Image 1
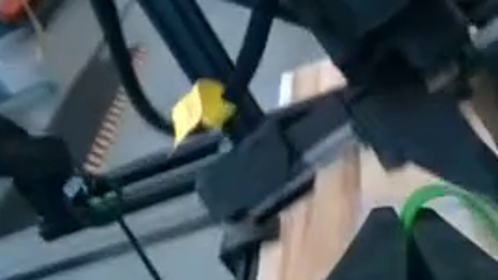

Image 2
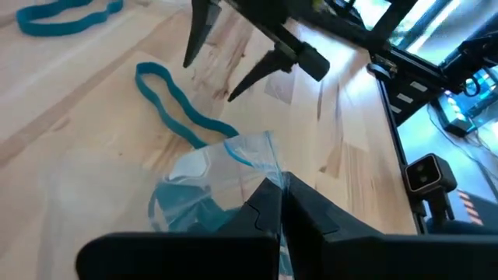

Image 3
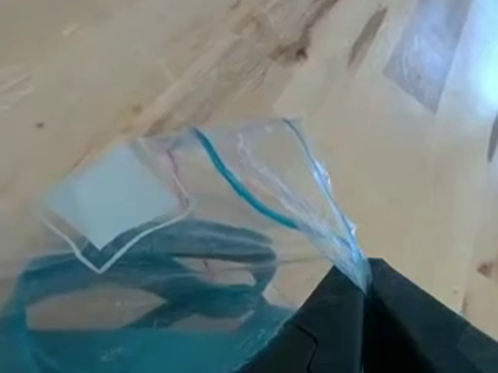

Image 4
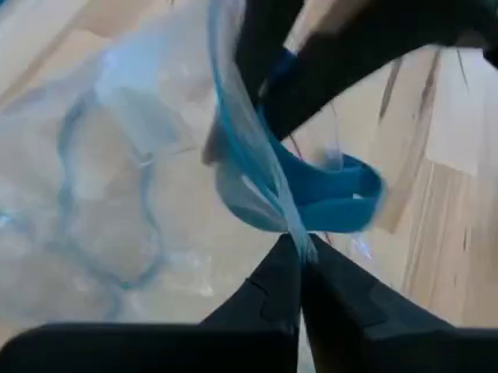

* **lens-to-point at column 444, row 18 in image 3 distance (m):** 0.42
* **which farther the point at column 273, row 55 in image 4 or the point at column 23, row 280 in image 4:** point at column 23, row 280 in image 4
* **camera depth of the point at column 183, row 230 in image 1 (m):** 1.91
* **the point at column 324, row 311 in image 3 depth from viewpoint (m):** 0.08
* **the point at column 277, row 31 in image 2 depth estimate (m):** 0.25
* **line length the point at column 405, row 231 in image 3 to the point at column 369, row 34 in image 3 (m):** 0.16
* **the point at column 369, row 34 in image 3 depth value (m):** 0.35
